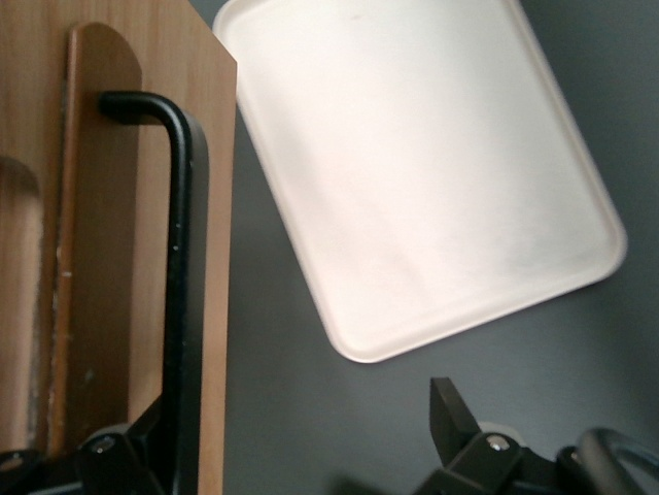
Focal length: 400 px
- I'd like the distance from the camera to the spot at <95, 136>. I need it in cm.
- 12.9 centimetres
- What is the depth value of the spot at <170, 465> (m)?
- 0.110 metres
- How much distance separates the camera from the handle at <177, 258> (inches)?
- 4.6 inches
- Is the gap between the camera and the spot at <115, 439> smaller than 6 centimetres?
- No
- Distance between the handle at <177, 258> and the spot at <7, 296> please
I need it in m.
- 0.050 metres
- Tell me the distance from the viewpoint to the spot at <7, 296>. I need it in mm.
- 114 millimetres
